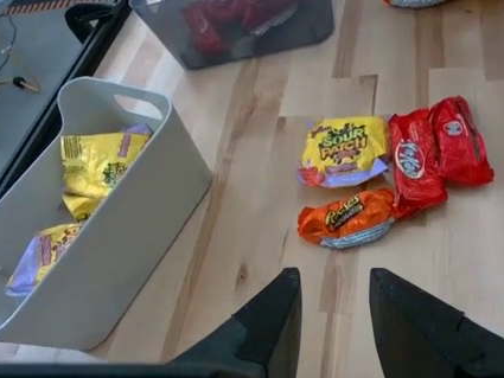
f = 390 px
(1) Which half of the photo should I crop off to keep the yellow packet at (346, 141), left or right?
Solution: left
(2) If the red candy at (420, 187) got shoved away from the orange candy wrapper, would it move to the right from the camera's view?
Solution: yes
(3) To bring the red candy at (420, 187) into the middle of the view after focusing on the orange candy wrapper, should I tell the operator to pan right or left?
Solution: right
